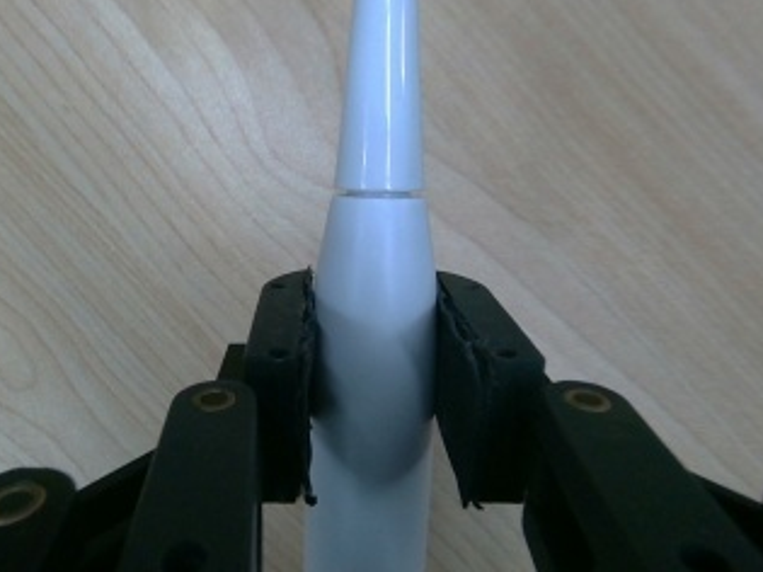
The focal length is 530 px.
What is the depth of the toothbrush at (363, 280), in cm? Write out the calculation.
Physical size ≈ 1.9 cm
Edges: (316, 279), (434, 283)
Size in pixels = √((434 - 316)² + (283 - 279)²) = 118 px
Depth = focal length · physical size / size in pixels = 530 · 1.9 / 118 = 8.5 cm
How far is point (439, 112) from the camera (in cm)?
14.8
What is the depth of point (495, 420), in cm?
7.3
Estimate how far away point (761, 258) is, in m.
0.14
